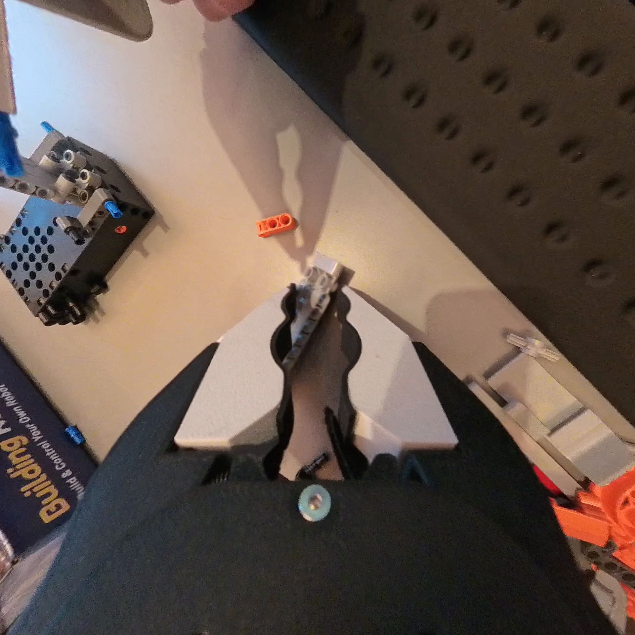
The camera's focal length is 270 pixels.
What's the length of the vector from point (321, 163) to point (599, 221)? Report lengths in centimeters. Just the number.
12.9

What's the length of the vector from point (137, 20) to point (174, 452)? Report lengths in centimeters. Just the number.
13.2

What's the length of the vector from point (406, 310) to point (544, 88)? Report lengths in centimeters. Just the number.
10.6

what is distance of point (321, 163) to the camera
Report lengths in centimeters. Just the number.
15.1

quick q: point (174, 452) farther from cam than point (137, 20)? Return a boolean.
false

